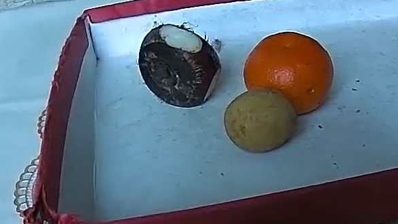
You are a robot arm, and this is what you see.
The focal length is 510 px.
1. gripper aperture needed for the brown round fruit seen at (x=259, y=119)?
~31 mm
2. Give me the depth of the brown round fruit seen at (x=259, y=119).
~213 mm
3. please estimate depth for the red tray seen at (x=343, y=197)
~164 mm
